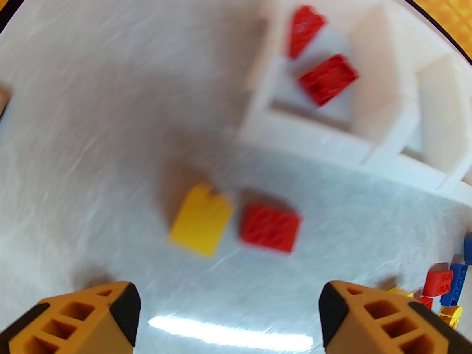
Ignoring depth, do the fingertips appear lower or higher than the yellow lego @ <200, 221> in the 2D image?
The fingertips are lower in the 2D image.
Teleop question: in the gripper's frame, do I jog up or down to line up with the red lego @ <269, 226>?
Move the gripper down.
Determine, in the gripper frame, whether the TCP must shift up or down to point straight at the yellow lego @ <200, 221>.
Move the gripper down.
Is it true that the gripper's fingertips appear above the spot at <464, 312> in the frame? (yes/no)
Yes.
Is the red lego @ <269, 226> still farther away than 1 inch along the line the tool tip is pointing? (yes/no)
Yes
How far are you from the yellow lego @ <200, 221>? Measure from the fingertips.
That's about 3.2 inches.
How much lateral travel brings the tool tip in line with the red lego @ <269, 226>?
My estimate is 1.7 inches right.
